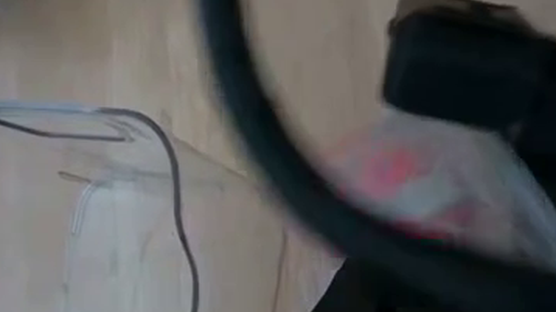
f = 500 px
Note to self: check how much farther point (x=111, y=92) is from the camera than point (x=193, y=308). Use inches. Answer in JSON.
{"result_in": 2.3}
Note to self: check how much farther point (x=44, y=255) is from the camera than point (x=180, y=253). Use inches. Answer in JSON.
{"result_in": 1.8}
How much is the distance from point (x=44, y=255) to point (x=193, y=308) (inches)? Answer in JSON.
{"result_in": 4.8}
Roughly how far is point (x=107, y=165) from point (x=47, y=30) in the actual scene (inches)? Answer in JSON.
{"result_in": 4.8}
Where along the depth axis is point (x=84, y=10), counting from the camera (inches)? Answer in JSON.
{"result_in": 14.5}
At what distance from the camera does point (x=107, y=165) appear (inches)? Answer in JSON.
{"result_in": 13.0}
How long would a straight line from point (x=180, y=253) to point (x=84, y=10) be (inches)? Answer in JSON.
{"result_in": 7.5}
